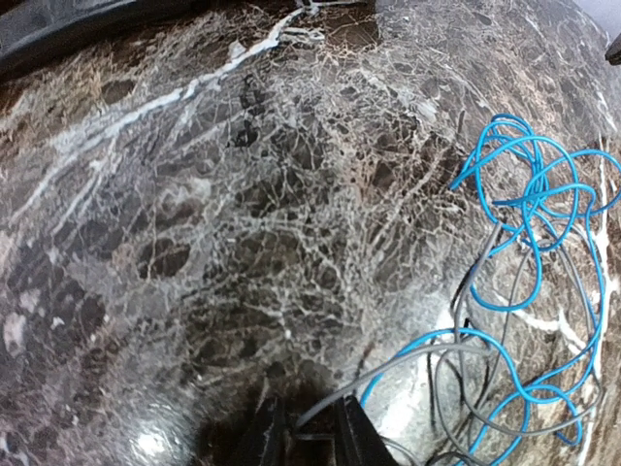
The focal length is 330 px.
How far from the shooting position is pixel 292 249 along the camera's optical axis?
0.376 ft

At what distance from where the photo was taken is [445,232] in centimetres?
12.5

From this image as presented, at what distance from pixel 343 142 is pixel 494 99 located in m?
0.10

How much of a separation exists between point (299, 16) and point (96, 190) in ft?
0.45

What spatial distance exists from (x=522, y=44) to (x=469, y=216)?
7.06 inches

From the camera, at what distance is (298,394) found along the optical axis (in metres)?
0.10

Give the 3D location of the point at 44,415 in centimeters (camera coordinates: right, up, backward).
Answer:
(-9.3, -6.5, -8.3)

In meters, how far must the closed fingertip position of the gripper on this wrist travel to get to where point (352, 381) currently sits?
0.02

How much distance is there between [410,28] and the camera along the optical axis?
16.5 centimetres

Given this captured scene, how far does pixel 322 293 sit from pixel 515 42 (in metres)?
0.24

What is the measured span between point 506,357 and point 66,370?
15.9 cm

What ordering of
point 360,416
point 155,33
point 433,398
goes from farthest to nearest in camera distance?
point 155,33 > point 433,398 > point 360,416

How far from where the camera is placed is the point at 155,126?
12.3 cm

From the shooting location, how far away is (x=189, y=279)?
0.350ft

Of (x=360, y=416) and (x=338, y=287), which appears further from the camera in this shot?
(x=338, y=287)

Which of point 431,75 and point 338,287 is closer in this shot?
point 338,287

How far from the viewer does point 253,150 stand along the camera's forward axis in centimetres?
12.4

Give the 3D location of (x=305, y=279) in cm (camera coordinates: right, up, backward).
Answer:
(0.1, -1.5, -11.2)

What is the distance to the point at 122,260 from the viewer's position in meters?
0.10

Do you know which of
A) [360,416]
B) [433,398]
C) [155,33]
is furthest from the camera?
[155,33]

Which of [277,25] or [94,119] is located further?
[277,25]

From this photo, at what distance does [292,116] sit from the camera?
0.13 metres

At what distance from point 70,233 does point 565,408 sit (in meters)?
0.23

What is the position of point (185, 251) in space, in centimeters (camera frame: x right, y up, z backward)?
(-4.0, -0.6, -10.9)

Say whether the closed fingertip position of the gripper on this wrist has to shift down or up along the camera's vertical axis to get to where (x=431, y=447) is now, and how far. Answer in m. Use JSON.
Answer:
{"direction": "down", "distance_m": 0.024}

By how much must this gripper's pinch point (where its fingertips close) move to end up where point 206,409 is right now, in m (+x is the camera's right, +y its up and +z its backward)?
(-0.033, -0.002, -0.002)

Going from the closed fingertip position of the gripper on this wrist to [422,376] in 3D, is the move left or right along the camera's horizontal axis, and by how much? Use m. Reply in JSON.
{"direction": "right", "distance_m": 0.040}
